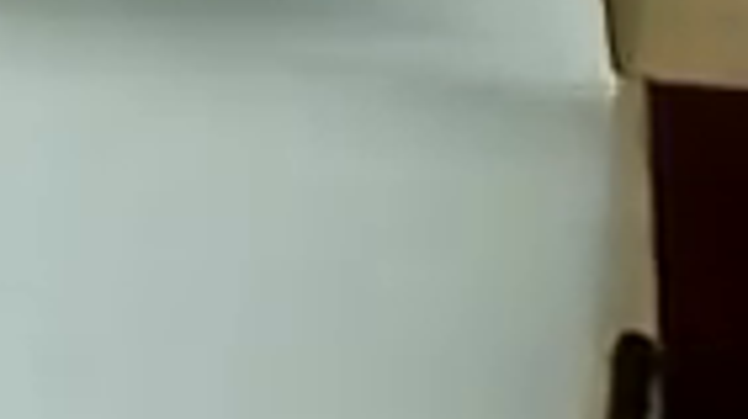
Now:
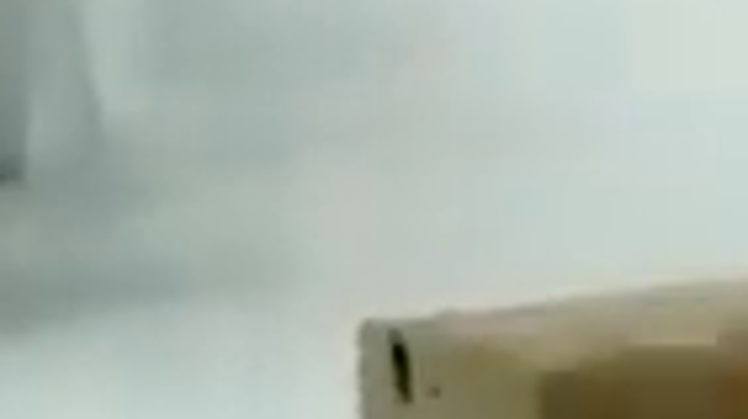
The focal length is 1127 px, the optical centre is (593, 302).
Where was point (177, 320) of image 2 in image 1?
[417, 52]
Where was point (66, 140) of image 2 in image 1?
out of view
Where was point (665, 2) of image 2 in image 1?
out of view
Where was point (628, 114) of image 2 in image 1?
out of view
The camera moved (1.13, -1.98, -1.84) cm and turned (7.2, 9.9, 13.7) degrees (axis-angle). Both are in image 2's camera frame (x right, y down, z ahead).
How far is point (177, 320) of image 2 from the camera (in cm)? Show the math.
Same point in image 1: (417, 52)
Lens distortion: too large to triangulate
Estimated depth ≈ 35.8 cm
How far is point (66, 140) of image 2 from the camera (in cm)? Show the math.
Same point in image 1: out of view, so can't triangulate
Estimated depth ≈ 43.7 cm
